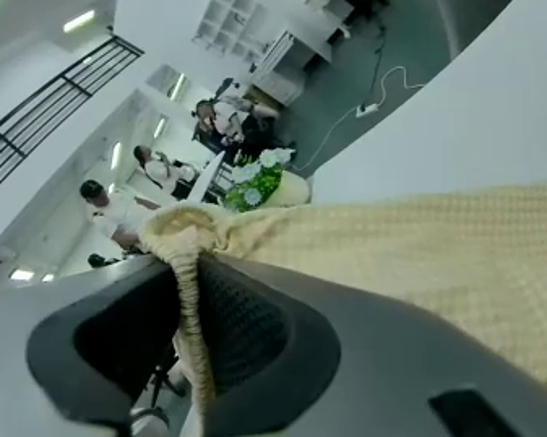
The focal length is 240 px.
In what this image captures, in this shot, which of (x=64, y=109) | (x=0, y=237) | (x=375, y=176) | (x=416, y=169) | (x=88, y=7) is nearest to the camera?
(x=416, y=169)

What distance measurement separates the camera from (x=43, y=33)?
7.860 feet

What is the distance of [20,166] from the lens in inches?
81.52

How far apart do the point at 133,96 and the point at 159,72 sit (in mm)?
903

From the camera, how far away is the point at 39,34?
2.34m

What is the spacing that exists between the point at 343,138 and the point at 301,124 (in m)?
1.02

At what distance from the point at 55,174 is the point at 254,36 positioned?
3580 mm

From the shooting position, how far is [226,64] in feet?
11.41

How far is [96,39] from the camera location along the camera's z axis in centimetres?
398.1

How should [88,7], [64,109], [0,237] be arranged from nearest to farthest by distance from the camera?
[0,237], [64,109], [88,7]

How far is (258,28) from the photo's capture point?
2897 millimetres

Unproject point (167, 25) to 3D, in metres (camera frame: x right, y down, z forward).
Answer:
(-1.615, -3.187, 2.958)

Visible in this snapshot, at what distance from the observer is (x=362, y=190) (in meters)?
0.45

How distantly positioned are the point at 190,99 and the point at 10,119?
4.74m

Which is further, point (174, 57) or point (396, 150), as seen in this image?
point (174, 57)

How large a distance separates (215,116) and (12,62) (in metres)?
4.10

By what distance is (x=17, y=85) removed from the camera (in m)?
2.14

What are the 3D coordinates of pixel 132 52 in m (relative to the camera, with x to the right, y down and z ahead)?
(-2.662, -3.176, 3.476)

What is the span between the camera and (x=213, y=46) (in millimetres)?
3186

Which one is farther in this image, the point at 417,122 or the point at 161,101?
the point at 161,101

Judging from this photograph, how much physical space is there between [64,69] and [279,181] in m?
4.86

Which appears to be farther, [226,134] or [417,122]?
[226,134]

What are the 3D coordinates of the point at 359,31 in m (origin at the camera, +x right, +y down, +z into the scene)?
(1.189, -2.078, 2.440)
